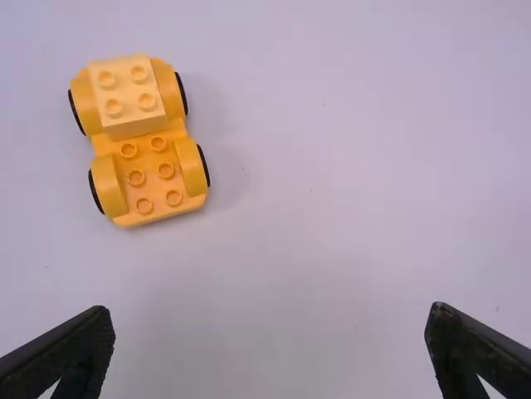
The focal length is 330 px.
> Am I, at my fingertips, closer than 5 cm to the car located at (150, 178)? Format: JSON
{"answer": false}
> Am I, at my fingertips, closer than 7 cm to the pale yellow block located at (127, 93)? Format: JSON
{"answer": false}
